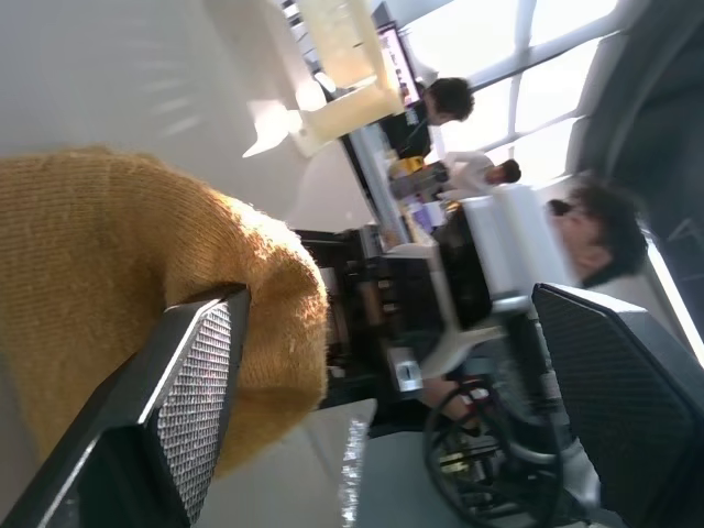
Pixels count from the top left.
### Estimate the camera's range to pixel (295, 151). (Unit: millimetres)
369

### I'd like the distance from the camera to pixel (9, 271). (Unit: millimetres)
85

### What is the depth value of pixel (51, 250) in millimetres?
87

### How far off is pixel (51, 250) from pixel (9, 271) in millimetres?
8

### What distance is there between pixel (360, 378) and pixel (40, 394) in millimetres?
103

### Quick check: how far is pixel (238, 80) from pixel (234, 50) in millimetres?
35

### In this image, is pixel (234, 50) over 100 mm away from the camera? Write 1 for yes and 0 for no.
1

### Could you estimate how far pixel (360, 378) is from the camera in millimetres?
164

